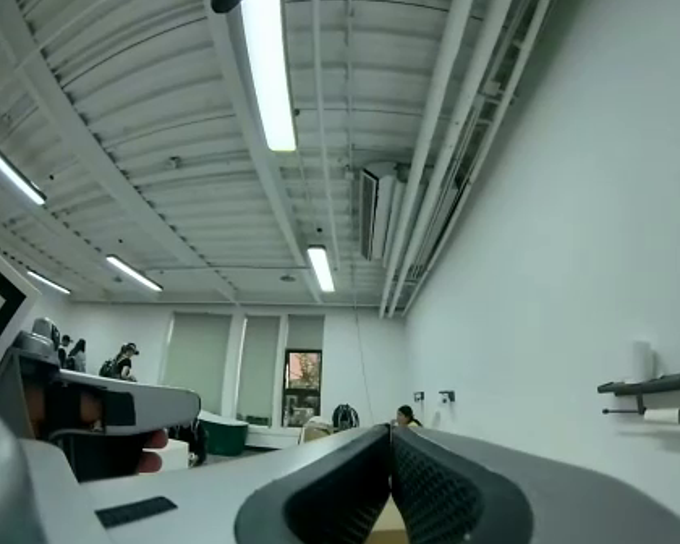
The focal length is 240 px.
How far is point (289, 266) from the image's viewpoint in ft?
13.18

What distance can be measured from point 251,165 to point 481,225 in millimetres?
2156

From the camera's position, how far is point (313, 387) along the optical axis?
4.31 m

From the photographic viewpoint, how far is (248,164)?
7.594ft

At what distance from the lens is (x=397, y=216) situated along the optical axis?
2325mm

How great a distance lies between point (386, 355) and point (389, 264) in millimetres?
2204

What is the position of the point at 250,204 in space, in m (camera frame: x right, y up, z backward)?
(-1.050, 0.784, -2.841)

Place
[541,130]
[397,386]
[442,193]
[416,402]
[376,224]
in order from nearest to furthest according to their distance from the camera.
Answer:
[541,130] → [442,193] → [376,224] → [416,402] → [397,386]

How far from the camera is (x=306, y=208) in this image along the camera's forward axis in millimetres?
2846

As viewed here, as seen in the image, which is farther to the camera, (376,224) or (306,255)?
(306,255)

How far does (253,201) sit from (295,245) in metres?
0.72

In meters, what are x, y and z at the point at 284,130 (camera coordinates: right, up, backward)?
(-0.389, 0.933, -1.549)

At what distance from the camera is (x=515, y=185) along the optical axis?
122.2 cm

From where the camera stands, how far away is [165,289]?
15.396 feet

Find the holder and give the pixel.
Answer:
(648,384)

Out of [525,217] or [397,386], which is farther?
[397,386]

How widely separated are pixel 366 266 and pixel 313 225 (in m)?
1.21

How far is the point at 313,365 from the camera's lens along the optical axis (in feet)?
14.64
